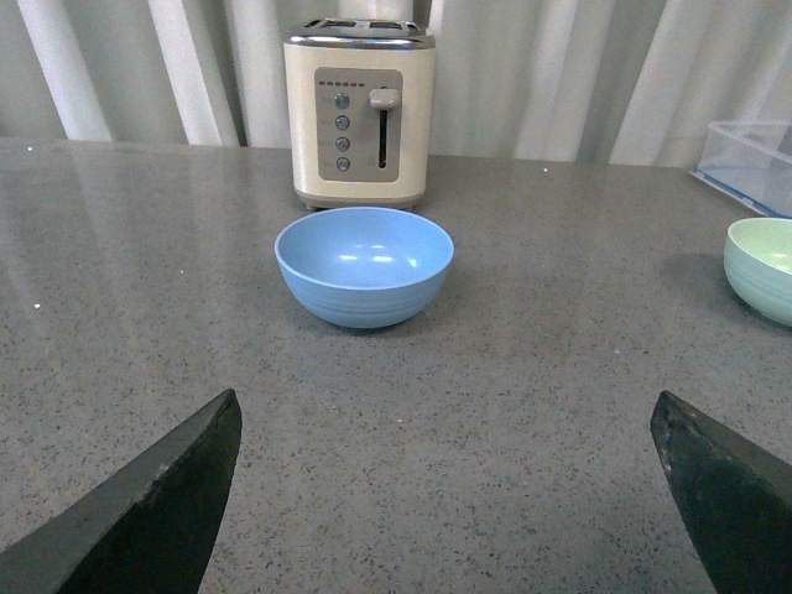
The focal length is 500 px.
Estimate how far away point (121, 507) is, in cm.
6.6
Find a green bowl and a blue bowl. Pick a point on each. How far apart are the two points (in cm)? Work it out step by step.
Green bowl: pixel (762, 275), depth: about 39.3 cm
Blue bowl: pixel (364, 266), depth: about 44.8 cm
Offset across the image: about 32.3 cm
Depth offset = 44.8 - 39.3 = 5.5 cm
Total distance = sqrt(offset across the image^2 + depth offset^2) = sqrt(32.3^2 + 5.5^2) = 32.8 cm
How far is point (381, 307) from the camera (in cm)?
34.6
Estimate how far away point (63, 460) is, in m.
0.276
